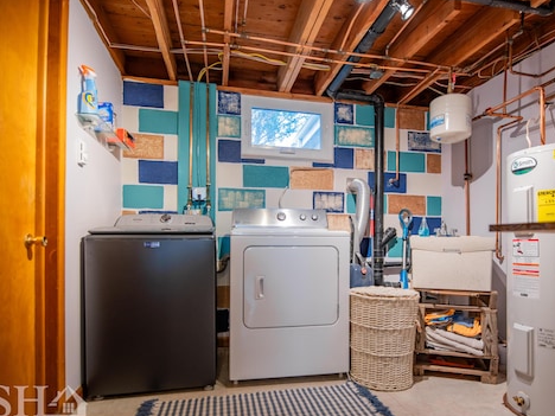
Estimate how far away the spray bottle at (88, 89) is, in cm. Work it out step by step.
Edge pixels: (87, 65), (87, 114)
Actual size ~ 26.0 cm
Apparent size = 114 - 65 = 49 px
Focal length ~ 350 px
Distance from the camera = focal length * actual size / apparent size = 350 * 26.0 / 49 = 185.7 cm
